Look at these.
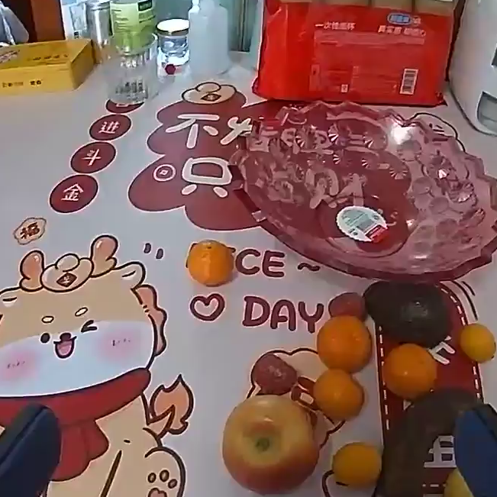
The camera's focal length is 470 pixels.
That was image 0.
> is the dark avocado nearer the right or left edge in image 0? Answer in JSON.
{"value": "right"}
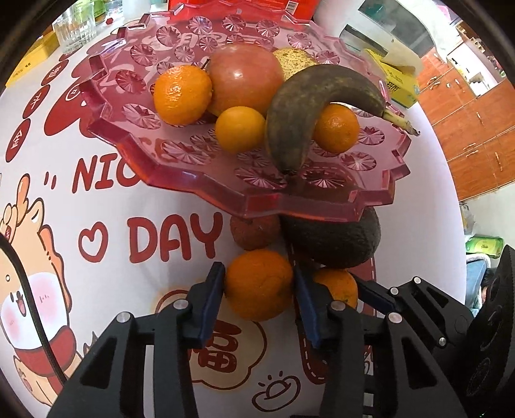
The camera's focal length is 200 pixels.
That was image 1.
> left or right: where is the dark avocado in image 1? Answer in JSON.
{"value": "right"}
